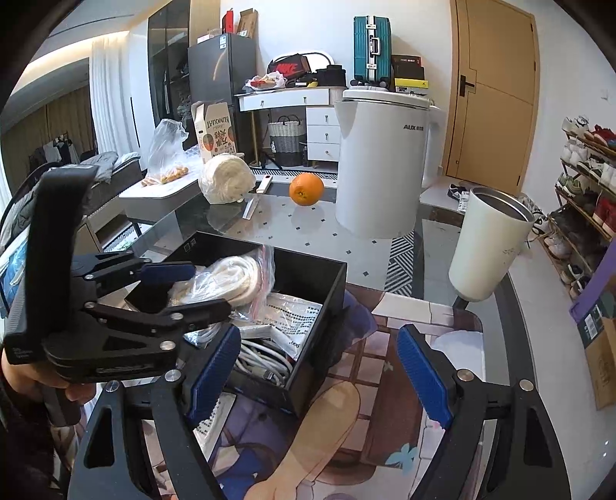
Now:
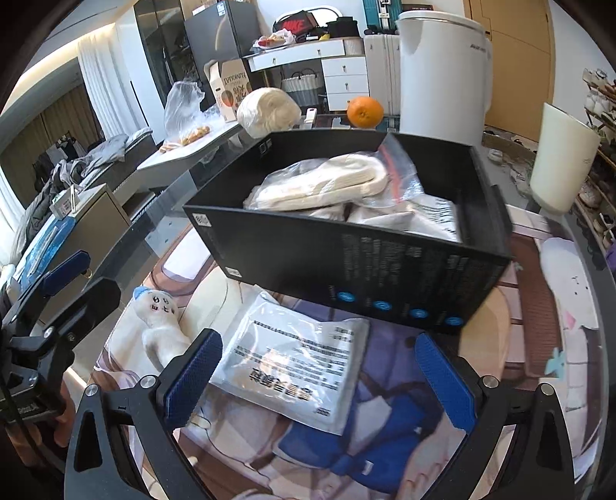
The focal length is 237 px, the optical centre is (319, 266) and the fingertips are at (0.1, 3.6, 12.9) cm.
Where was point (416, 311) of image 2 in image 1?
[259, 398]
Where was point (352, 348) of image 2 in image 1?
[218, 411]
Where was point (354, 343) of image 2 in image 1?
[220, 408]
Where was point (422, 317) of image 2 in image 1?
[264, 402]
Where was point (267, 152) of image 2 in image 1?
[191, 250]
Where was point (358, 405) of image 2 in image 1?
[219, 447]
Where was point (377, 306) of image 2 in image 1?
[237, 389]
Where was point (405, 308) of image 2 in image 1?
[252, 395]
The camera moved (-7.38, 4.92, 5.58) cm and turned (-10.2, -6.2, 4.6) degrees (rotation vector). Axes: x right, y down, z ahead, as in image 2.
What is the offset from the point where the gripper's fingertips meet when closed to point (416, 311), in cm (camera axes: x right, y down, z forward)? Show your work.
In image 1: (259, 398)
Lens distortion: too large to triangulate
Depth by eye: about 11.9 cm
Right of the camera: about 5.2 cm
Down from the camera: about 2.4 cm
From the fingertips = (right, down, depth) - fingertips = (5.2, 2.4, 11.9) - (0.1, 3.6, 12.9) = (5.1, -1.2, -1.0) cm
If I closed now, would that point be between the fingertips? no
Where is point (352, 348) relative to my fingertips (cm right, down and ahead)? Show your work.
In image 1: (218, 411)
Lens distortion: too large to triangulate
Depth by eye: about 12.5 cm
Right of the camera: about 1.8 cm
Down from the camera: about 4.5 cm
From the fingertips = (right, down, depth) - fingertips = (1.8, 4.5, 12.5) - (0.1, 3.6, 12.9) = (1.7, 0.9, -0.4) cm
If I closed now, would that point be between the fingertips? yes
